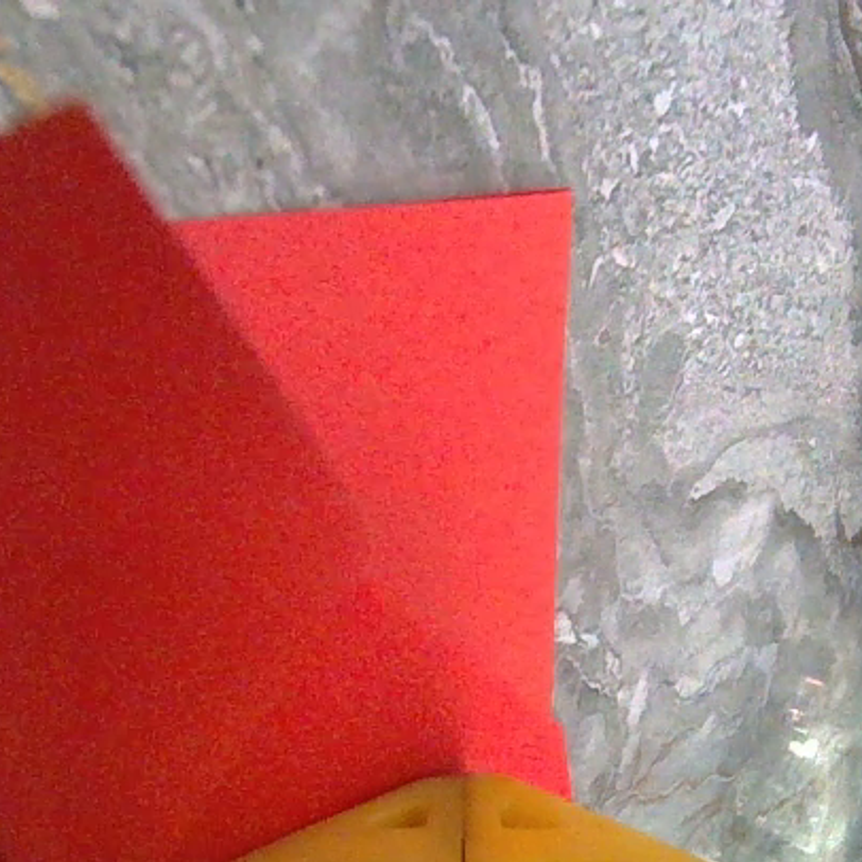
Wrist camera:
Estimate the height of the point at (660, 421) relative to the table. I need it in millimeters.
approx. 0mm

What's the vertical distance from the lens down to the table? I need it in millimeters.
approx. 51mm

